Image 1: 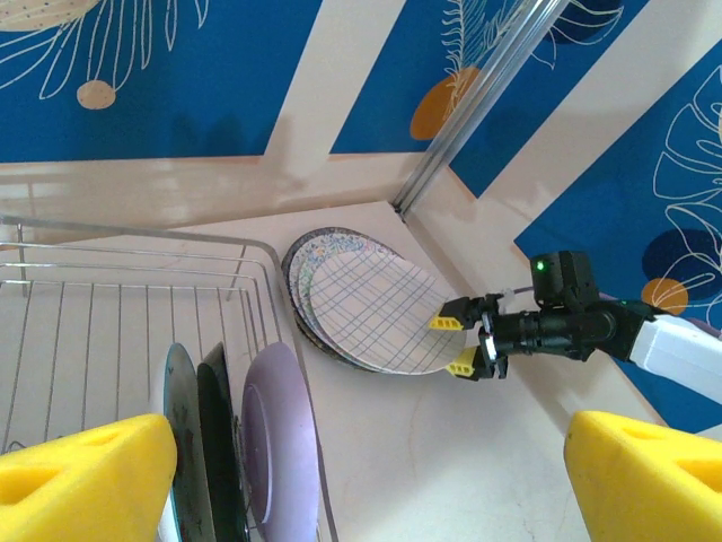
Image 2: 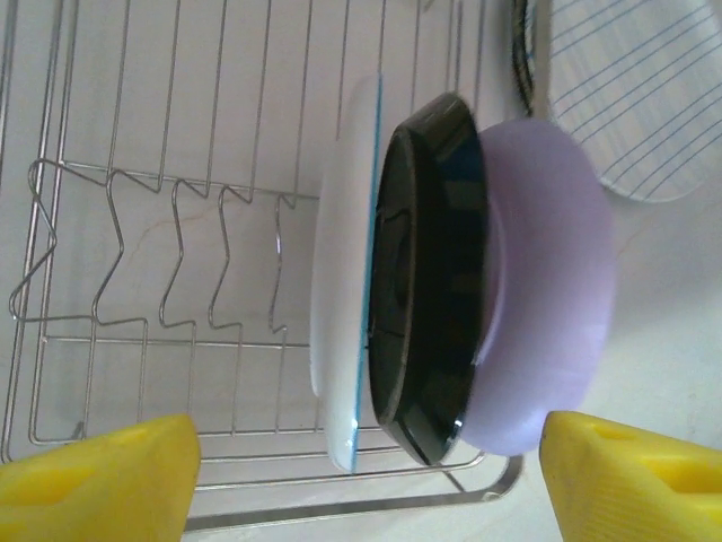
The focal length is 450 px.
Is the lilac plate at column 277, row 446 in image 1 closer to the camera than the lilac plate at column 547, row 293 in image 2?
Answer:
No
